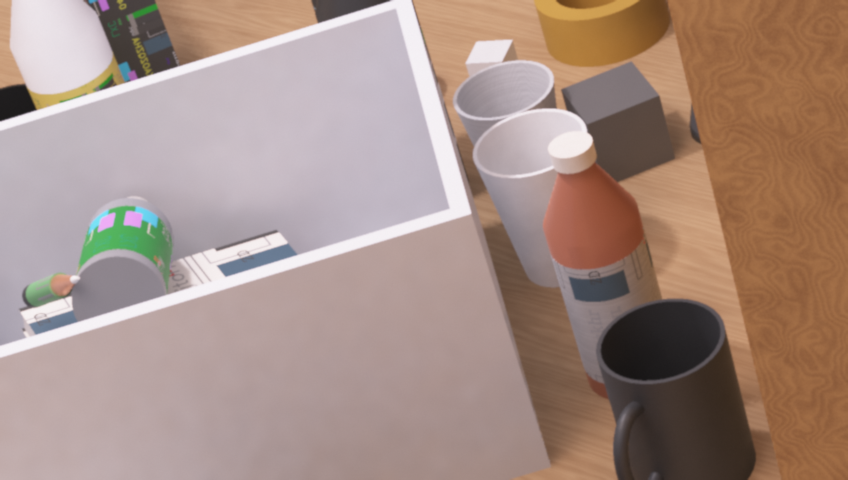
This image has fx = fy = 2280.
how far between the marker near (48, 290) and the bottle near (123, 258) In the real scene, the marker near (48, 290) and the bottle near (123, 258) are separated by 0.06 metres, point to point.
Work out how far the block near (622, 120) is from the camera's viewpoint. Relative to the camera, the block near (622, 120) sits at a depth of 1.78 metres.
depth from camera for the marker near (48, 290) The marker near (48, 290) sits 1.57 metres from the camera.
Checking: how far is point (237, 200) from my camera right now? Point (237, 200) appears at a camera distance of 1.75 metres.
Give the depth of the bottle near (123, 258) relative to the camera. Looking through the camera, the bottle near (123, 258) is about 1.55 metres away.
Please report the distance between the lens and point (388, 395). Point (388, 395) lies at roughly 1.51 metres from the camera.
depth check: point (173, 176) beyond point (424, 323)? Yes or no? Yes
